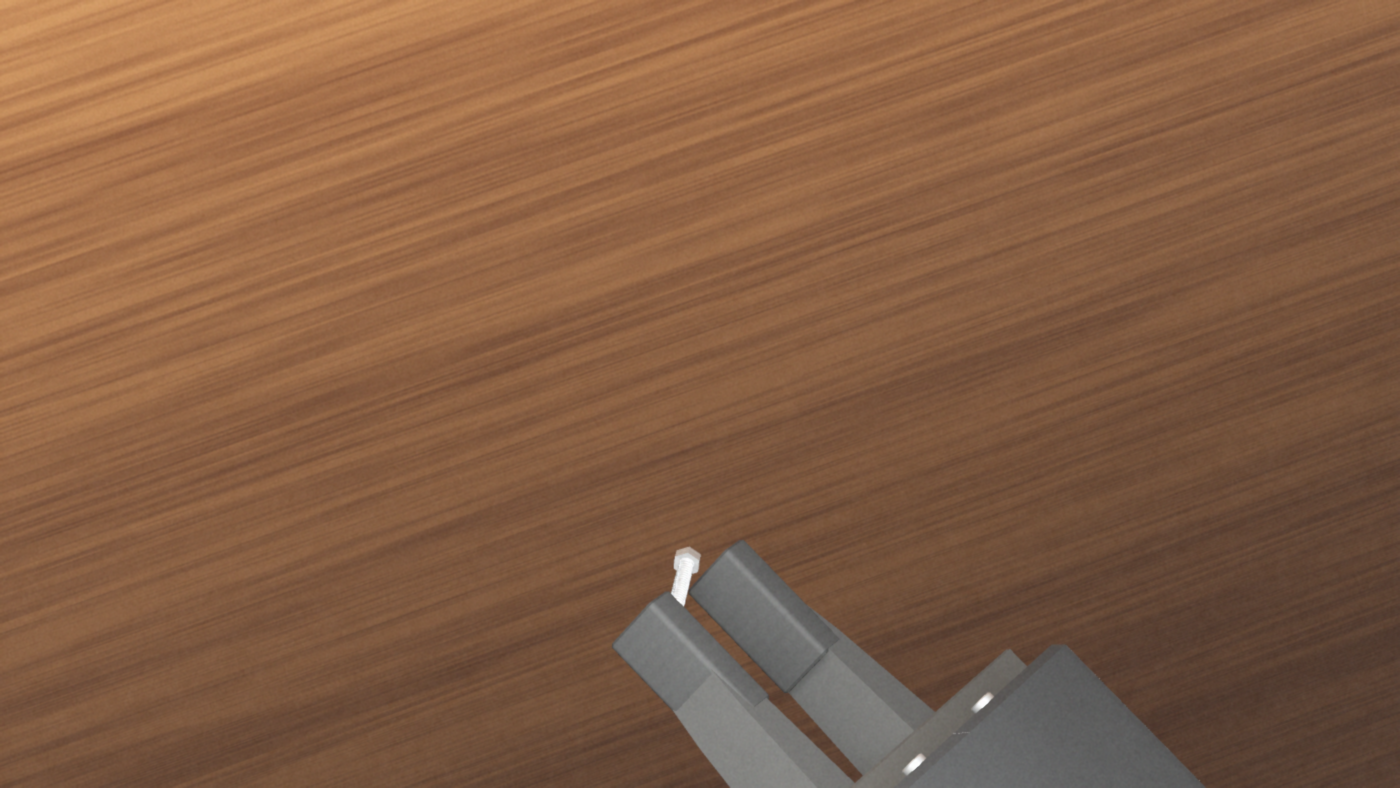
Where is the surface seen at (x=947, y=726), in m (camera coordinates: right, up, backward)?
(0.047, -0.064, -0.724)

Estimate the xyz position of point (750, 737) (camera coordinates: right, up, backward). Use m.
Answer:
(0.009, -0.063, -0.694)

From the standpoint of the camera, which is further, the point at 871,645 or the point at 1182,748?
the point at 1182,748

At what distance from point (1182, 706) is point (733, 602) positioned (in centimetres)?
71.9

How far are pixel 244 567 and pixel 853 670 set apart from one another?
211 millimetres

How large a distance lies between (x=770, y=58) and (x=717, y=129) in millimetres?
27

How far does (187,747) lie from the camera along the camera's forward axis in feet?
3.28

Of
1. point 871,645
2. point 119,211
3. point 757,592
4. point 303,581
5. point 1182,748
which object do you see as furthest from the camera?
point 1182,748

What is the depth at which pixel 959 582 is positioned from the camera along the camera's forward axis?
113.7 centimetres

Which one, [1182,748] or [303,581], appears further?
[1182,748]

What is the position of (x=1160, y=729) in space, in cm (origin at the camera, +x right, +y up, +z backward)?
(17.6, -12.8, -144.7)

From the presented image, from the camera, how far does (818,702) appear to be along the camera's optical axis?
72.9 cm

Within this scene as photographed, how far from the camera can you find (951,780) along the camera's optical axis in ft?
2.22

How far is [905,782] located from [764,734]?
0.111 ft

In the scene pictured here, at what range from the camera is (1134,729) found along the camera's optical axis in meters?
0.73

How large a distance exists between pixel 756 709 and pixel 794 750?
0.41 inches

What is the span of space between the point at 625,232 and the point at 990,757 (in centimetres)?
15.1

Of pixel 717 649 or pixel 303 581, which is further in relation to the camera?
pixel 303 581

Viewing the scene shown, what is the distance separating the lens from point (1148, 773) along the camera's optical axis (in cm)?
72.2

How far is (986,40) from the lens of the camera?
2.489 feet

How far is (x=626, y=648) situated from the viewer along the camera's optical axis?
0.70m

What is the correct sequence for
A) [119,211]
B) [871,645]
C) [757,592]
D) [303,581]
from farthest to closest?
[871,645]
[303,581]
[757,592]
[119,211]

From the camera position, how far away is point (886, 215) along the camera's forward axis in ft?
2.72
